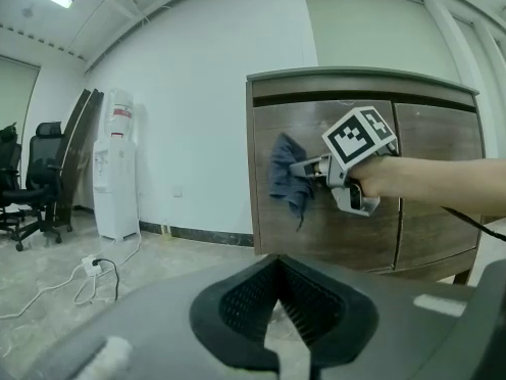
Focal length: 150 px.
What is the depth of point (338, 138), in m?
0.21
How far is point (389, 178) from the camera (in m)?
0.19
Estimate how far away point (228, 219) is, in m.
0.97
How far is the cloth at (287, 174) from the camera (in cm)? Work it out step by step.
True size ~ 18.4 cm
Edge pixels: (281, 134), (295, 215)
Apparent size = sqrt((295 - 281)**2 + (215 - 134)**2) = 82 px
Distance from the camera = focal length * true size / apparent size = 150 * 18.4 / 82 = 33.7 cm
